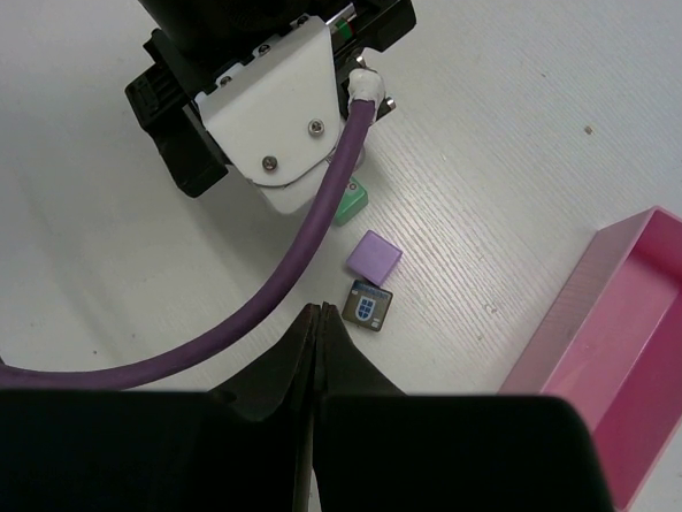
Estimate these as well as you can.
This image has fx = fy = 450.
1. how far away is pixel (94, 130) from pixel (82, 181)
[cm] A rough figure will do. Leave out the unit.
5
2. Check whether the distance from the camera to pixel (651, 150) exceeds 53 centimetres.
no
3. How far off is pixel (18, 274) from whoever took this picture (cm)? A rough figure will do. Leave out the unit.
37
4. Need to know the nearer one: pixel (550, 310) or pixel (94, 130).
pixel (550, 310)
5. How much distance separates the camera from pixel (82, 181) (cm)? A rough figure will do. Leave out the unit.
38
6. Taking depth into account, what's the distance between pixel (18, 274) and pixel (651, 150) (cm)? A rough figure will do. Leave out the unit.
52
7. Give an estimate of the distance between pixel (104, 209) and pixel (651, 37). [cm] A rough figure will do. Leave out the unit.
46
